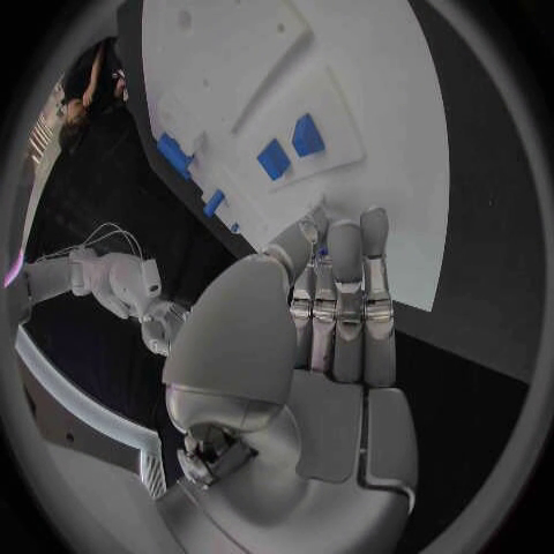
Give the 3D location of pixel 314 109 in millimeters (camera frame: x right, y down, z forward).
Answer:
(21, -79, 71)

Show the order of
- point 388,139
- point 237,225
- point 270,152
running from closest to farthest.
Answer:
point 388,139
point 270,152
point 237,225

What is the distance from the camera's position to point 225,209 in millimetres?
265

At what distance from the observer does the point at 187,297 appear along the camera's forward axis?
4.003 feet

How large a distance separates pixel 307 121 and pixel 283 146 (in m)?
0.034

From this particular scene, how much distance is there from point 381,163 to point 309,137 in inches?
1.88

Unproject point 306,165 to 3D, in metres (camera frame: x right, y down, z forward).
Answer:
(0.020, -0.067, 0.106)

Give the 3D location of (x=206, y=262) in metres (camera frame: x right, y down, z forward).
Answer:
(-0.599, -0.096, 1.202)

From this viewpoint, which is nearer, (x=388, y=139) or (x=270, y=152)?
(x=388, y=139)

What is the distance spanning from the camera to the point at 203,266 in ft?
3.939

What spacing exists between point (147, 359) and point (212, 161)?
157.4 centimetres

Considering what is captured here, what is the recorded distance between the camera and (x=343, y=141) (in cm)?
7.7

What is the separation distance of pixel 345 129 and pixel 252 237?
0.767 feet

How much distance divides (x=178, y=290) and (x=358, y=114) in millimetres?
1425

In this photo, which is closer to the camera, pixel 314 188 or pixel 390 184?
pixel 390 184

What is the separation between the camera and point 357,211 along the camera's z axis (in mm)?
118

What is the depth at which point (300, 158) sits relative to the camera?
0.343 ft

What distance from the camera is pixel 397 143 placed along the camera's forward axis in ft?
0.203

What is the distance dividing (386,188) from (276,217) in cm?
13.3

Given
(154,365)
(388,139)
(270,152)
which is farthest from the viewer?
(154,365)

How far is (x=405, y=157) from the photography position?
0.064m

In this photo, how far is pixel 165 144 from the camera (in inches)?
6.71

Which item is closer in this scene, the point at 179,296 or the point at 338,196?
the point at 338,196
